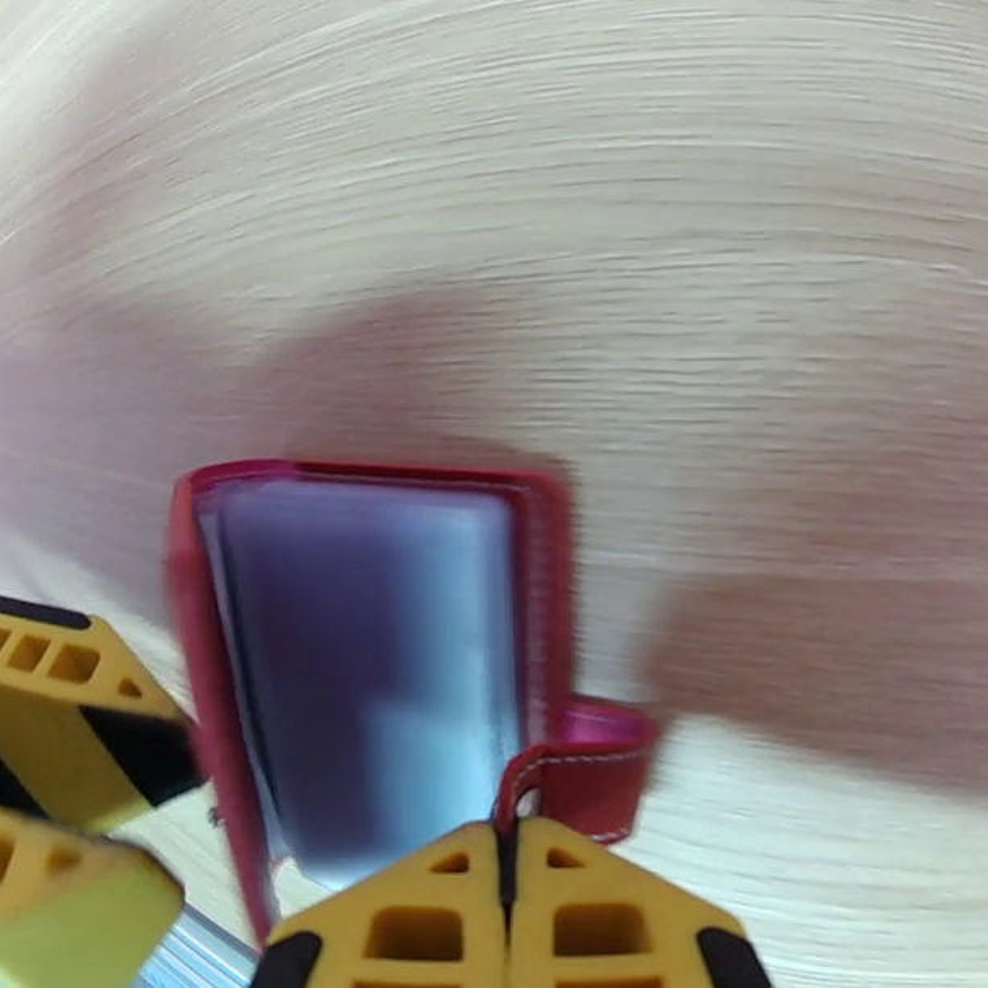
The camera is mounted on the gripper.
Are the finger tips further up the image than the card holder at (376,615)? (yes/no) No.
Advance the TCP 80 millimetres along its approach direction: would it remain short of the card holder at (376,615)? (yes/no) No.
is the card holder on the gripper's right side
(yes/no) No.
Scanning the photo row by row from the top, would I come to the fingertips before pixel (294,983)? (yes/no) Yes.
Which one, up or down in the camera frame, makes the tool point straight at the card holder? Up.
